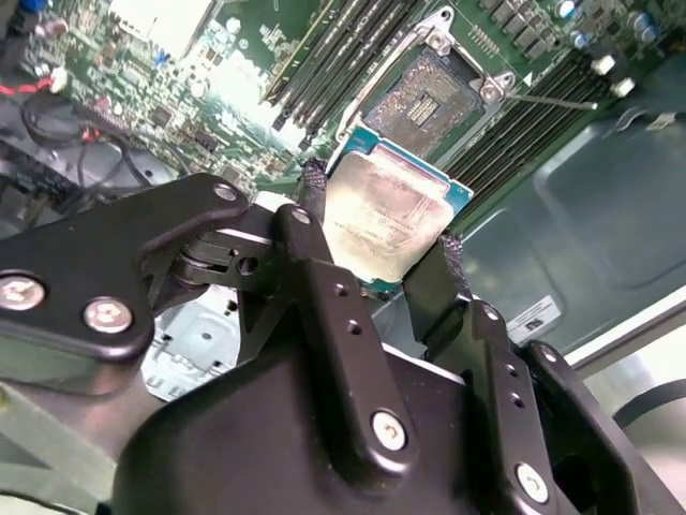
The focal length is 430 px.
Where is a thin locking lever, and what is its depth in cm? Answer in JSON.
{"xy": [547, 102], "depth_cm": 26.7}
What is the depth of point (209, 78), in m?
0.27
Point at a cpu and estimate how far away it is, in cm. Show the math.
Location: (391, 209)
Endpoints: (327, 174), (431, 245)
Size in the image = √((431 - 327)² + (245 - 174)²) = 126 px
Actual size ≈ 4.3 cm
Depth = focal length · actual size / size in the image = 430 · 4.3 / 126 = 14.7 cm
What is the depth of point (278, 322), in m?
0.09
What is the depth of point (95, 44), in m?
0.26
